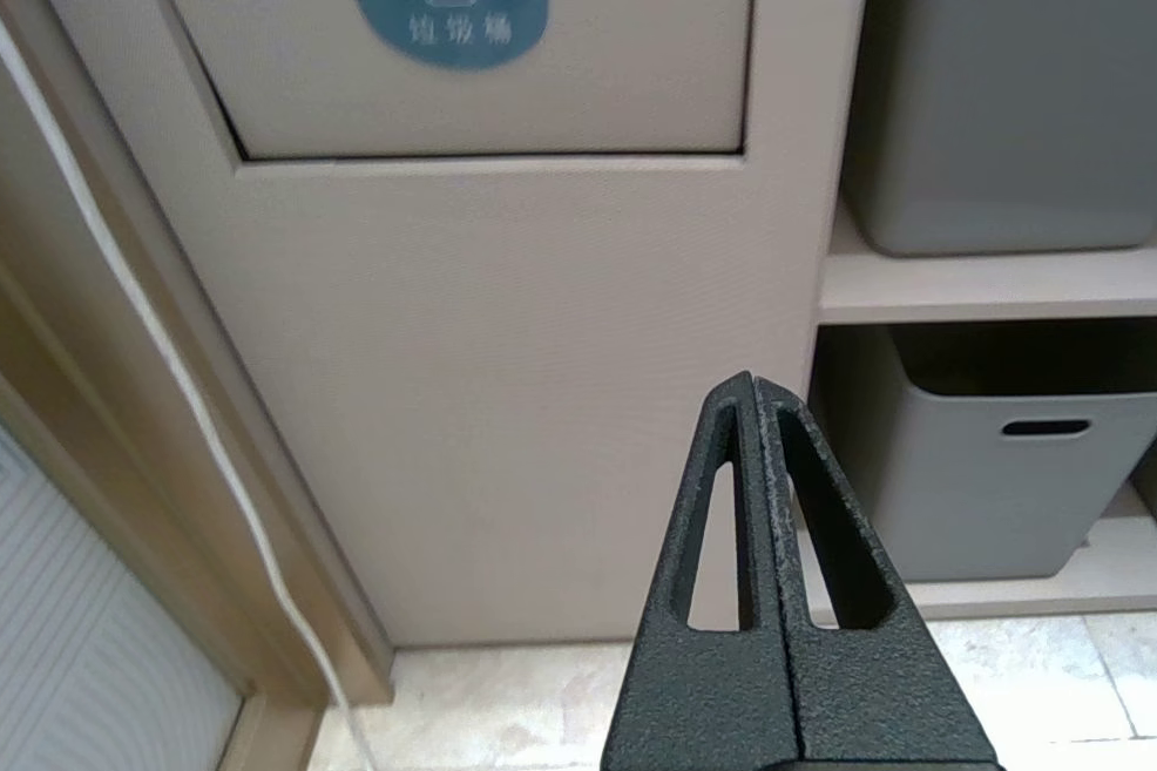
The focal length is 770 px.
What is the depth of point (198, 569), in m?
0.62
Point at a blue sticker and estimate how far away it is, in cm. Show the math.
Pixel: (454, 33)
Opposite edges: (378, 35), (541, 35)
Size in the image = 541 - 378 = 163 px
Actual size ≈ 8.9 cm
Depth = focal length × actual size / size in the image = 770 × 8.9 / 163 = 42.0 cm
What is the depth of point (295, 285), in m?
0.51
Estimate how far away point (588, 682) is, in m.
0.85
